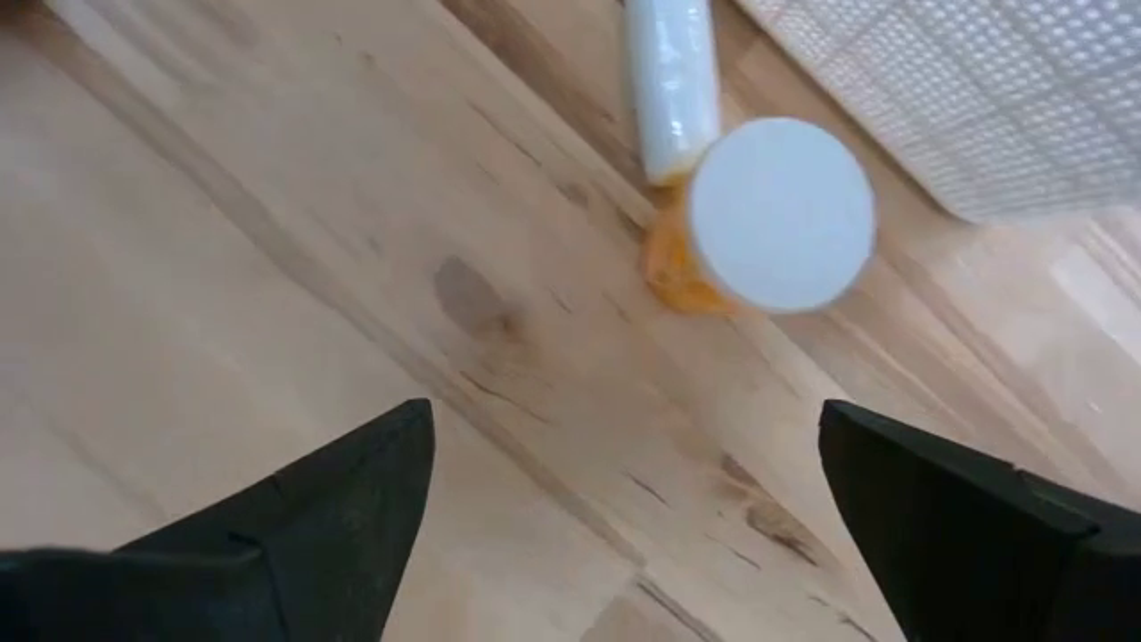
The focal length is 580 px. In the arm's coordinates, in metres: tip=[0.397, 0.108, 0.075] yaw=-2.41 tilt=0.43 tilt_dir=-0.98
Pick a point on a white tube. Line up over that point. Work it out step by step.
White tube: at (665, 81)
Where the gripper would land: (597, 396)
Gap right in the picture ≈ 0.020 m
Gap up in the picture ≈ 0.098 m
Picture right, in the arm's axes = (cos(yaw), sin(yaw)) = (cos(-2.41), sin(-2.41)) = (-0.744, -0.668)
Picture up, in the arm's axes = (-sin(yaw), cos(yaw)) = (0.668, -0.744)
Move = gap right × picture right + gap up × picture up = 0.020 × (-0.744, -0.668) + 0.098 × (0.668, -0.744) = (0.051, -0.086) m
Target = tip + move = (0.397, 0.108) + (0.051, -0.086) = (0.448, 0.022) m
Length of the move = √(0.051² + (-0.086)²) = 0.100 m
Lined up before the move (within 0.02 m)? 0.100 ≥ 0.02, so no
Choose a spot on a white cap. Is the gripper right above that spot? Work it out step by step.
White cap: at (763, 225)
Where the gripper would land: (597, 396)
Gap right in the picture ≈ 0.032 m
Gap up in the picture ≈ 0.043 m
Picture right, in the arm's axes = (cos(yaw), sin(yaw)) = (cos(-2.41), sin(-2.41)) = (-0.744, -0.668)
Picture up, in the arm's axes = (-sin(yaw), cos(yaw)) = (0.668, -0.744)
Move = gap right × picture right + gap up × picture up = 0.032 × (-0.744, -0.668) + 0.043 × (0.668, -0.744) = (0.005, -0.053) m
Target = tip + move = (0.397, 0.108) + (0.005, -0.053) = (0.402, 0.055) m
Length of the move = √(0.005² + (-0.053)²) = 0.053 m
Lined up (within 0.02 m)? 0.053 ≥ 0.02, so no
